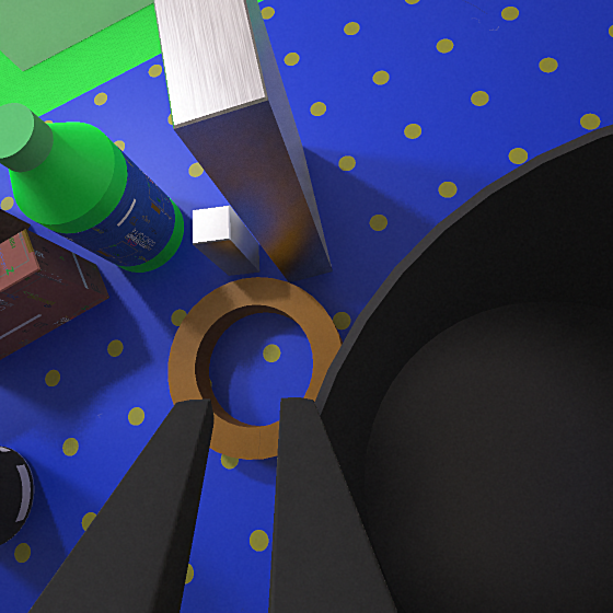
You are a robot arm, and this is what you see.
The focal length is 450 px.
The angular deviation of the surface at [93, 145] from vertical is 37°.
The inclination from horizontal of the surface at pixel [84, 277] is 90°.
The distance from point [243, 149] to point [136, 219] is 146 millimetres.
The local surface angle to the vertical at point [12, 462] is 0°.
